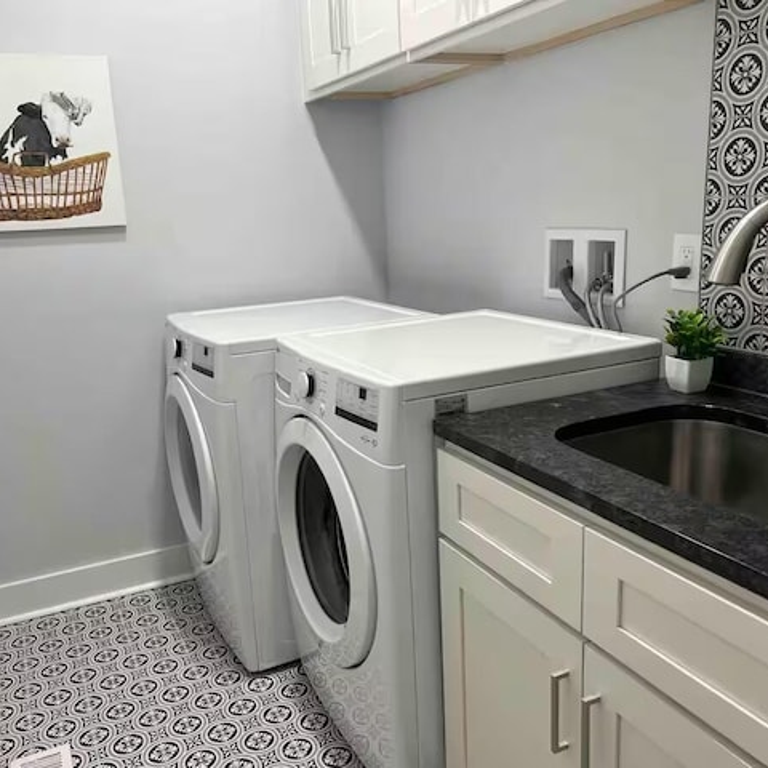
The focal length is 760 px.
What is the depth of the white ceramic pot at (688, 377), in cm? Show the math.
Endpoints: (664, 374), (712, 374)
Real span ~ 9.2 cm
Apparent span = 712 - 664 = 48 px
Distance from the camera = focal length * real span / apparent span = 760 * 9.2 / 48 = 145.7 cm
